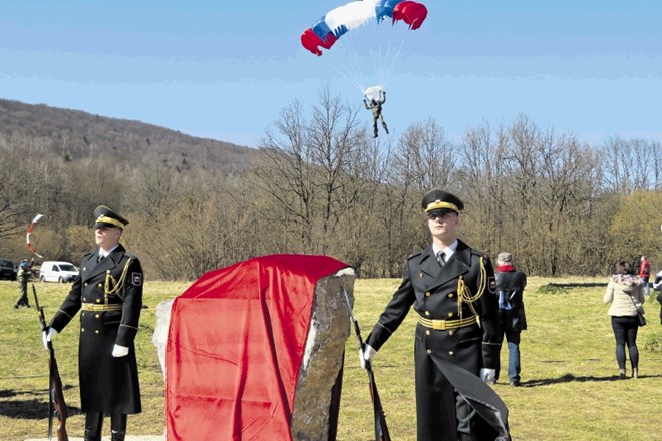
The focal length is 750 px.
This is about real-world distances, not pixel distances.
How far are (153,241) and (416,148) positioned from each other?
2176cm

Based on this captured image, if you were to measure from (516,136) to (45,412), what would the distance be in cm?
5240

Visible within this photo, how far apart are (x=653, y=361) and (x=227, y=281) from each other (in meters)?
9.38

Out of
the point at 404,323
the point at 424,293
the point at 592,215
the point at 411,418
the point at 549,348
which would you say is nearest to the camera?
the point at 424,293

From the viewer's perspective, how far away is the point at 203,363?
5980 mm

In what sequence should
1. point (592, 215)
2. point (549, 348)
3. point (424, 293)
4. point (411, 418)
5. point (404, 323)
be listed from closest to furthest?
point (424, 293) → point (411, 418) → point (549, 348) → point (404, 323) → point (592, 215)

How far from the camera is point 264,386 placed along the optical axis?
5.76 metres

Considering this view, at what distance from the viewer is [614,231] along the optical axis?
5031 cm

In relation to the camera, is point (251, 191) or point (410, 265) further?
point (251, 191)

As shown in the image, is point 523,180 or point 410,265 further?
point 523,180

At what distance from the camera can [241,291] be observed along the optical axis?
597cm

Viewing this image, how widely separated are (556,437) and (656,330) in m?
10.6

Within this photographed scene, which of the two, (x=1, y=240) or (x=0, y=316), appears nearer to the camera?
(x=0, y=316)

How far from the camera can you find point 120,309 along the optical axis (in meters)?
6.37

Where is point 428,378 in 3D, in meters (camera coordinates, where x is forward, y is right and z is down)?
(5.20, 0.67, 1.09)

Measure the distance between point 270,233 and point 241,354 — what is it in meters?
43.7

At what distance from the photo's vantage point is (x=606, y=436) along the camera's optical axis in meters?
7.59

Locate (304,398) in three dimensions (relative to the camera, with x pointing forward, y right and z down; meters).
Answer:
(5.96, -0.21, 1.41)

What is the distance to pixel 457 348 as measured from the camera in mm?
5184

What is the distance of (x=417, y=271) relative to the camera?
546cm

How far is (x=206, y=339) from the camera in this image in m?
6.00

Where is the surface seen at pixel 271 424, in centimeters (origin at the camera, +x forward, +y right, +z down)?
(568, -45, 154)

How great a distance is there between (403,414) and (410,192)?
4807cm
